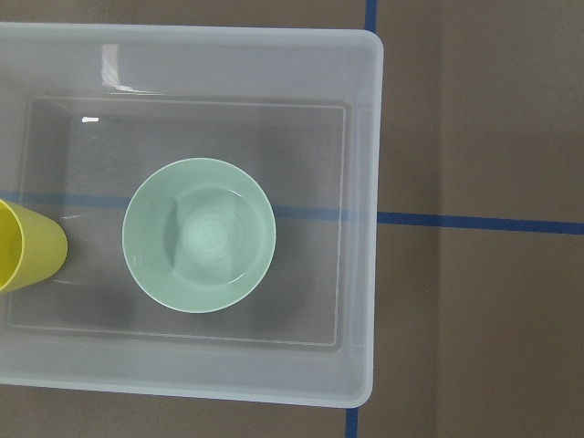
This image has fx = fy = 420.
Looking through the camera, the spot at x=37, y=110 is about 38.9 cm away.
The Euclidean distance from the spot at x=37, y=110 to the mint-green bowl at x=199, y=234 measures 19.0 cm.
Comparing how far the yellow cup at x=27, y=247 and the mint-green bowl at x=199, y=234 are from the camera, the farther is the mint-green bowl.
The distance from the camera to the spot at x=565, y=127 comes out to 36.8 cm.
